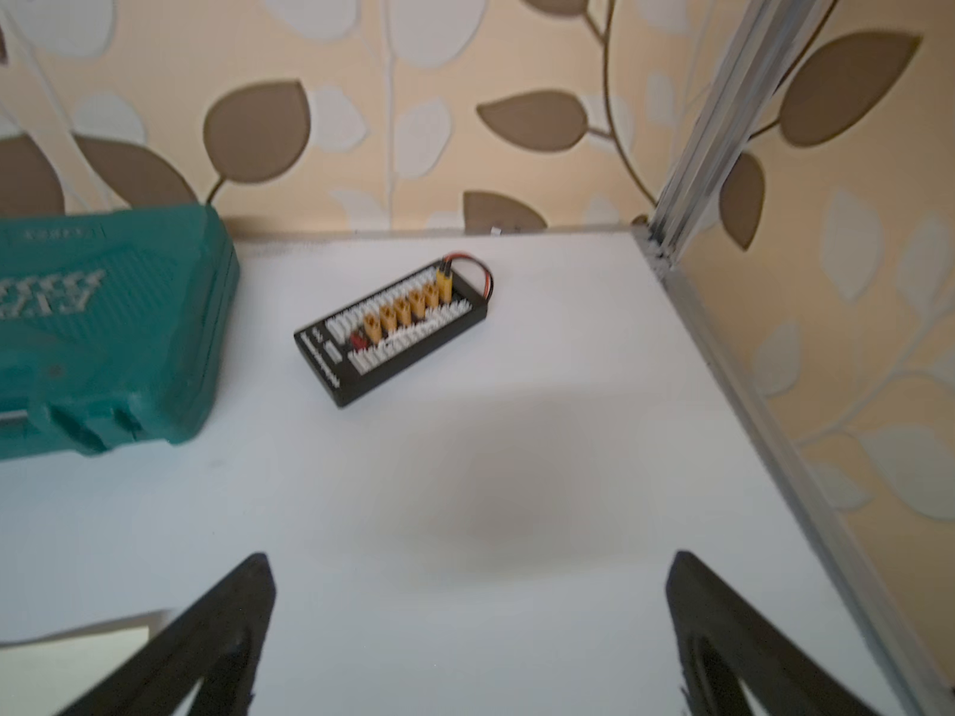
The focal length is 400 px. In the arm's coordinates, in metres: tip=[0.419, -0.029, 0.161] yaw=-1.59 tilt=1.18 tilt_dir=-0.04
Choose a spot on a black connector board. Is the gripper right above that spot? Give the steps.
Black connector board: pixel (394, 339)
Where the gripper would land: (448, 659)
Error right in the image ≈ -0.046 m
Error up in the image ≈ 0.179 m
Image right, in the arm's axes = (cos(yaw), sin(yaw)) = (cos(-1.59), sin(-1.59)) = (-0.019, -1.000)
Image up, in the arm's axes = (-sin(yaw), cos(yaw)) = (1.000, -0.019)
Move = error right × image right + error up × image up = -0.046 × (-0.019, -1.000) + 0.179 × (1.000, -0.019) = (0.180, 0.043) m
Goal = tip + move = (0.419, -0.029) + (0.180, 0.043) = (0.599, 0.014) m
Length of the move = √(0.180² + 0.043²) = 0.185 m
Lined up (within 0.02 m)? 0.185 ≥ 0.02, so no
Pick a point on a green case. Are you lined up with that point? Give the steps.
Green case: pixel (39, 335)
Where the gripper would land: (448, 659)
Error right in the image ≈ -0.249 m
Error up in the image ≈ 0.136 m
Image right, in the arm's axes = (cos(yaw), sin(yaw)) = (cos(-1.59), sin(-1.59)) = (-0.019, -1.000)
Image up, in the arm's axes = (-sin(yaw), cos(yaw)) = (1.000, -0.019)
Move = error right × image right + error up × image up = -0.249 × (-0.019, -1.000) + 0.136 × (1.000, -0.019) = (0.141, 0.246) m
Goal = tip + move = (0.419, -0.029) + (0.141, 0.246) = (0.560, 0.217) m
Length of the move = √(0.141² + 0.246²) = 0.284 m
Lined up (within 0.02 m)? 0.284 ≥ 0.02, so no
